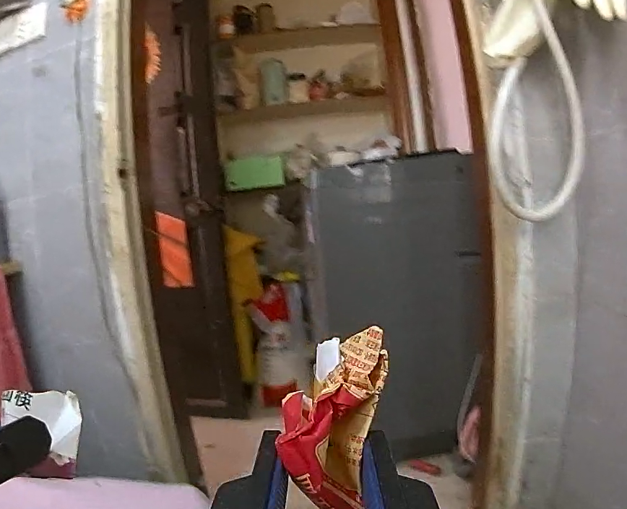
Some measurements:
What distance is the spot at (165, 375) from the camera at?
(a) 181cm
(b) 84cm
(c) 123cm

b

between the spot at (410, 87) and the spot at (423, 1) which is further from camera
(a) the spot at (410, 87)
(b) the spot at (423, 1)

a

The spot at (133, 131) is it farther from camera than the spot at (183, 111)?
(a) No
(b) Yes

a

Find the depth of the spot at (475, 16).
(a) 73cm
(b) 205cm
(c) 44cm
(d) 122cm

a

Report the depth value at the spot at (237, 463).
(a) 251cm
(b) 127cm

b

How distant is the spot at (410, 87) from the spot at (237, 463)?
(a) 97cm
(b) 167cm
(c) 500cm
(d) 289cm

b

